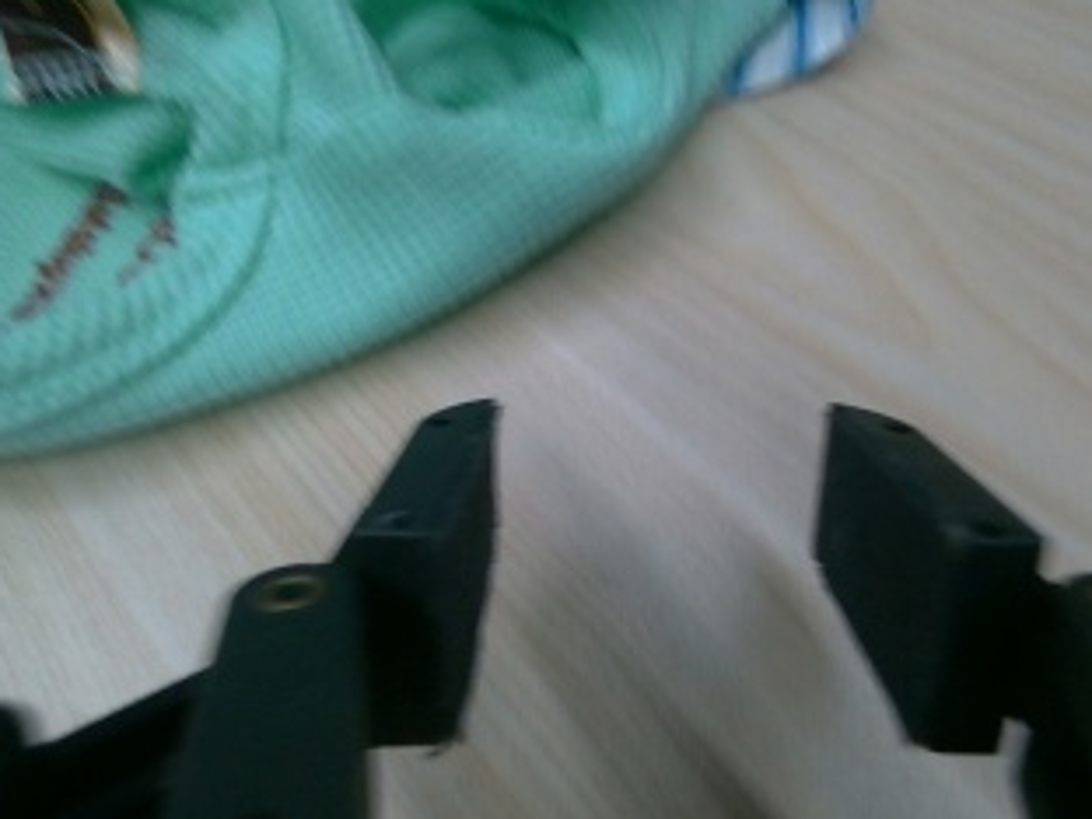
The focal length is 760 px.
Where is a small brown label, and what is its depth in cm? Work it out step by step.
Location: (61, 22)
Opposite edges: (5, 44), (126, 29)
Span in the image = sqrt((126 - 5)^2 + (44 - 29)^2) = 122 px
True span ≈ 2.3 cm
Distance = focal length * true span / span in the image = 760 * 2.3 / 122 = 14.3 cm
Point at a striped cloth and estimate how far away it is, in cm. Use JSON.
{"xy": [813, 33], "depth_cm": 18.0}
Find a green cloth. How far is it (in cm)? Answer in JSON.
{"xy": [358, 211], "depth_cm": 13.4}
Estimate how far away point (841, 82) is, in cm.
17.7
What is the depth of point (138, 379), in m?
0.13
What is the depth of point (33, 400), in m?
0.13
